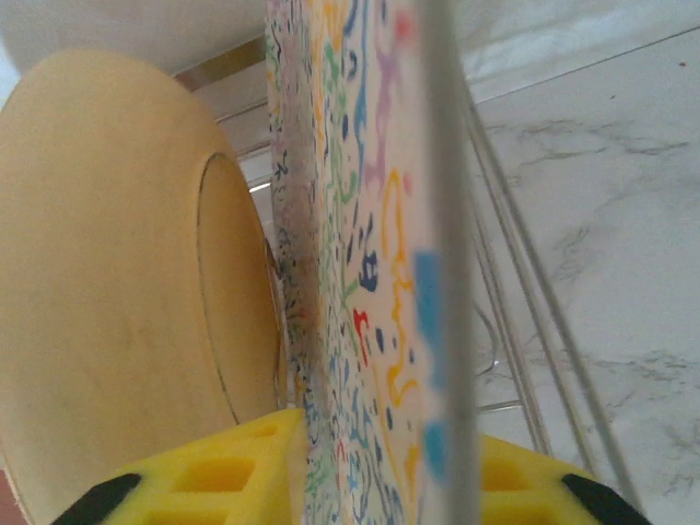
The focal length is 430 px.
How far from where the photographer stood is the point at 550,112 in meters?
0.271

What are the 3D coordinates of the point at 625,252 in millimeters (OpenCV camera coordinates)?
(149, -8, 231)

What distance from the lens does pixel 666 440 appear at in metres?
0.199

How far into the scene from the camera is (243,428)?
81mm

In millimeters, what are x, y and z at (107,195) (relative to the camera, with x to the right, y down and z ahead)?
(-57, -17, 100)

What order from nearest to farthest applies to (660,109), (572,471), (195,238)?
1. (572,471)
2. (195,238)
3. (660,109)

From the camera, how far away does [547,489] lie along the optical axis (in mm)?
60

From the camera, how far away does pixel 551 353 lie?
22.5cm

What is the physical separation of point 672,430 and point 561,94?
20.0 cm

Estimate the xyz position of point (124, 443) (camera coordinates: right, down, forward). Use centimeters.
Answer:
(-4.9, 3.9, 9.3)

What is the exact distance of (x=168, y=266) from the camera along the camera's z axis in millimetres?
108

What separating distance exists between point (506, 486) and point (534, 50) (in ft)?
0.868

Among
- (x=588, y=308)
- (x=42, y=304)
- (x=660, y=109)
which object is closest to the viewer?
(x=42, y=304)

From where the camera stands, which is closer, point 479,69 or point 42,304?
point 42,304

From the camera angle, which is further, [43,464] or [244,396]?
[244,396]

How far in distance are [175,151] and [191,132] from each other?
14 millimetres

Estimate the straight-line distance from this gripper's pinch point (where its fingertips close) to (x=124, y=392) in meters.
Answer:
0.051

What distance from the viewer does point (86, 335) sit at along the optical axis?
89 millimetres

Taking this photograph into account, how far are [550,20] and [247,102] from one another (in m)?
0.179

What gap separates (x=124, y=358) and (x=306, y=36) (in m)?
0.098

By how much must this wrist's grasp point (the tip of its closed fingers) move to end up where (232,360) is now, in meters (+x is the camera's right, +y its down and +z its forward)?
(-0.035, -0.008, 0.033)

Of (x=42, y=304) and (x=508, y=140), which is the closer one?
(x=42, y=304)

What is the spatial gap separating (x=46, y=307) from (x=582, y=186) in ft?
0.859

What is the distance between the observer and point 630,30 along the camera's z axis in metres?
0.253

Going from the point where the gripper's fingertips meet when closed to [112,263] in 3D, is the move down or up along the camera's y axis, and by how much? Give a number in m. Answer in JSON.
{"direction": "up", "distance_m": 0.037}

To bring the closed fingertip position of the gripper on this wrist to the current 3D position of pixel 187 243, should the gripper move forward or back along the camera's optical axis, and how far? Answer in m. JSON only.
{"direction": "forward", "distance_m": 0.022}

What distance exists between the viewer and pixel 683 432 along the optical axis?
7.80 inches
